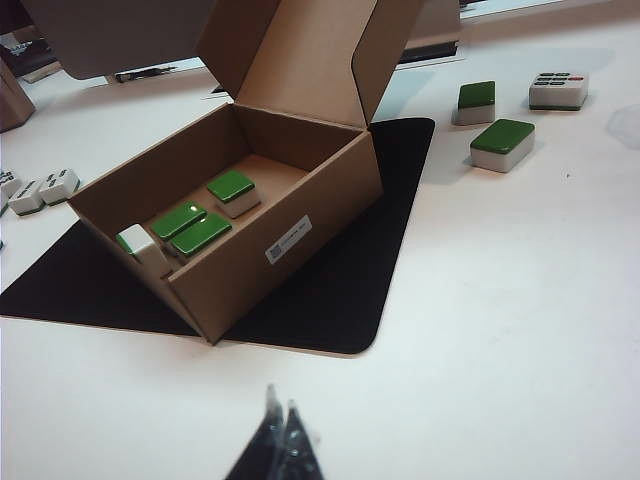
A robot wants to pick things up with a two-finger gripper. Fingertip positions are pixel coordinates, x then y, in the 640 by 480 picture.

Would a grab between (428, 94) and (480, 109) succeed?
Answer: No

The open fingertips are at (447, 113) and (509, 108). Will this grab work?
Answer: Yes

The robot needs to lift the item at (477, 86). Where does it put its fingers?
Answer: [[448, 112], [507, 105]]

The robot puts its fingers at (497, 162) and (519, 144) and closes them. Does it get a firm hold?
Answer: No

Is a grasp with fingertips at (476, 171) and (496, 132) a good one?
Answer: Yes

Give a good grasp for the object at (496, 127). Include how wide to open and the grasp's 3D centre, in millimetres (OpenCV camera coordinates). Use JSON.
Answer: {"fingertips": [[477, 180], [537, 128]], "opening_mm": 85, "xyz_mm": [151, -70, 377]}

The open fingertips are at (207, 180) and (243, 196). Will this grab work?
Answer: No

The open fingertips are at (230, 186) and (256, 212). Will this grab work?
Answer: Yes

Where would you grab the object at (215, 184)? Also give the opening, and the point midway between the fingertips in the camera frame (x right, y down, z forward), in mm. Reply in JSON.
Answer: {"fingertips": [[209, 209], [261, 189]], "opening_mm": 52, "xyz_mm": [-87, -37, 436]}

